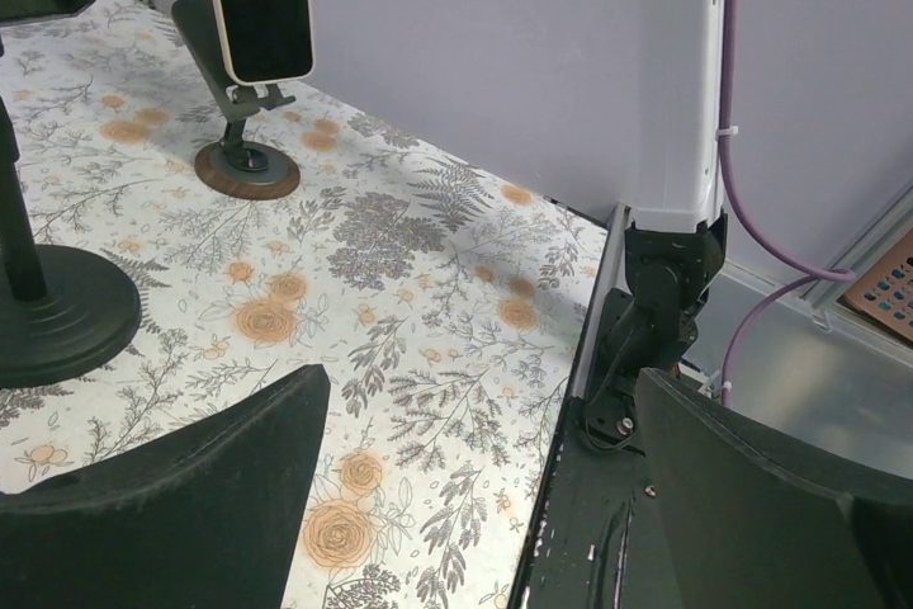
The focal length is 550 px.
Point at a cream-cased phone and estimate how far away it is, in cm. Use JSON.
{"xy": [263, 36], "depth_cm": 44.0}
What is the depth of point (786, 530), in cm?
7.6
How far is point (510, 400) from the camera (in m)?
0.43
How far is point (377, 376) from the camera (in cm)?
40.7
